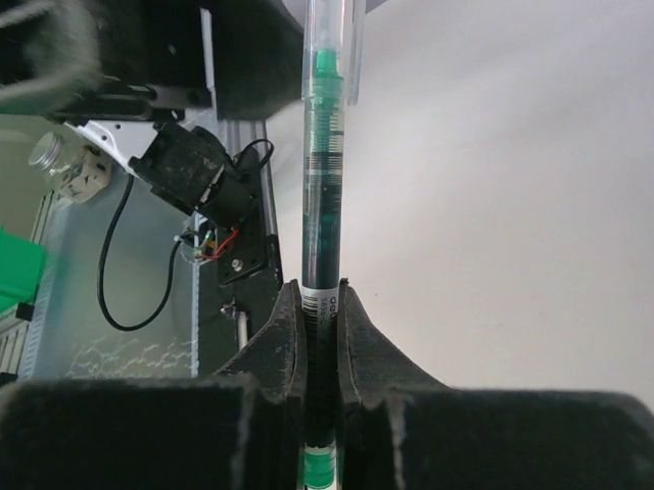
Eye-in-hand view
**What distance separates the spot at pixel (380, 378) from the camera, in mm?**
76 millimetres

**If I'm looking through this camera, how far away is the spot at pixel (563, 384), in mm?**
311 millimetres

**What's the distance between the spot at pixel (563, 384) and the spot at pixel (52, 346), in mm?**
693 millimetres

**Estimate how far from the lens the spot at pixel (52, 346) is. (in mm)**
671 millimetres

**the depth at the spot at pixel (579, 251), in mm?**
344 millimetres

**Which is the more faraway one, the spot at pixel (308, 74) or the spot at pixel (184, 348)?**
The spot at pixel (184, 348)

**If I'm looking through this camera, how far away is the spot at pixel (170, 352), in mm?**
531 millimetres

